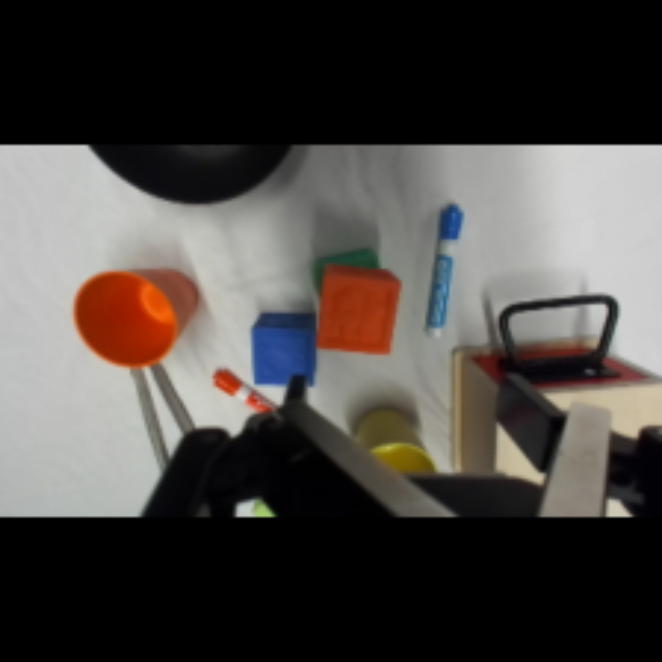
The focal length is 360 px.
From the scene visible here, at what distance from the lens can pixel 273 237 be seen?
1.103ft

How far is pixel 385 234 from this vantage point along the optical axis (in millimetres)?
335

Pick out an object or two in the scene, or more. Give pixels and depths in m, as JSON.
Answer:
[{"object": "green cube", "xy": [356, 258], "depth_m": 0.311}, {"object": "red cube", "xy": [359, 308], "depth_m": 0.253}]

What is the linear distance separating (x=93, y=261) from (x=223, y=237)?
0.129m

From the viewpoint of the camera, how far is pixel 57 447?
0.407 m

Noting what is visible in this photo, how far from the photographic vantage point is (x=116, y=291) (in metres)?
0.313

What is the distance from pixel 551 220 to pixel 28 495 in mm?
646

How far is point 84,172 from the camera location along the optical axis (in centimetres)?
31.9

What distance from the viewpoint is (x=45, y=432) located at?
400mm

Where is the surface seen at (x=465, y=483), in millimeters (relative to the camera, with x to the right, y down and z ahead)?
(32, 35, 85)

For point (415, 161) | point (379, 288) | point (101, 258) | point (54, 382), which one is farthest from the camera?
point (54, 382)

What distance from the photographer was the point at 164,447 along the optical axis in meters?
0.406

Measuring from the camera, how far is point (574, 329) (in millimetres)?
361

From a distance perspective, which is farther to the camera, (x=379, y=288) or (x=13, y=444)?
(x=13, y=444)

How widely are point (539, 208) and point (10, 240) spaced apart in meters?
0.493

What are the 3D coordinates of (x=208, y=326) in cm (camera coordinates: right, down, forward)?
(-12.6, -0.9, 36.4)

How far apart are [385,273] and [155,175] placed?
197 mm

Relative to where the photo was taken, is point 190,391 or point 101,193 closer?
point 101,193
